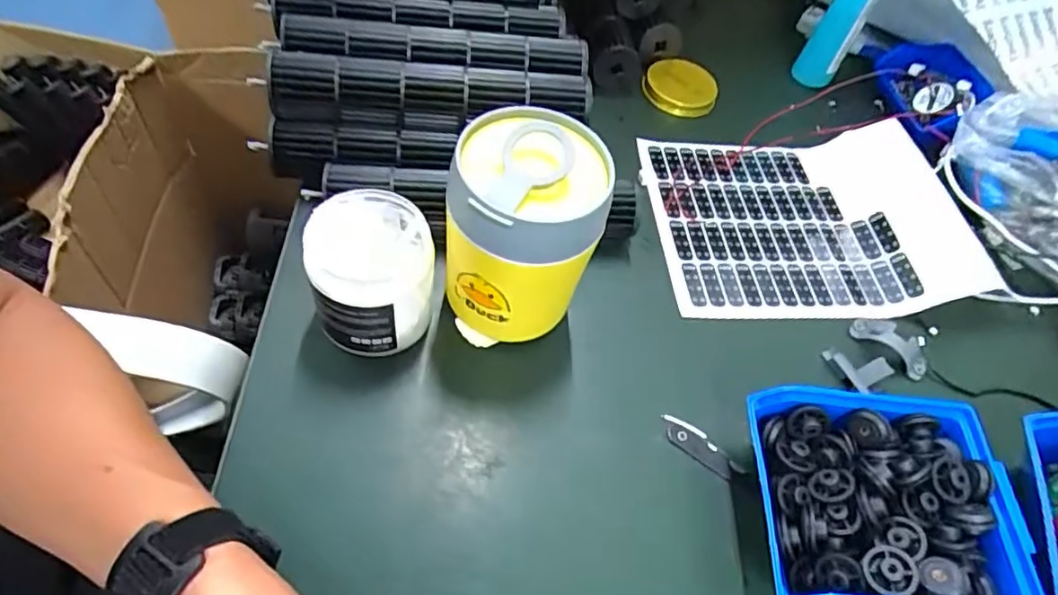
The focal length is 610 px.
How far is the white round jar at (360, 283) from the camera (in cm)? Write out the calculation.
Endpoints: (368, 189), (368, 356)
True span ≈ 10.5 cm
Span in pixels = 356 - 189 = 167 px
Depth = focal length * true span / span in pixels = 610 * 10.5 / 167 = 38.4 cm
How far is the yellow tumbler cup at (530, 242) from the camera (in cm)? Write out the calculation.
Endpoints: (530, 106), (530, 340)
True span ≈ 14.7 cm
Span in pixels = 340 - 106 = 234 px
Depth = focal length * true span / span in pixels = 610 * 14.7 / 234 = 38.3 cm
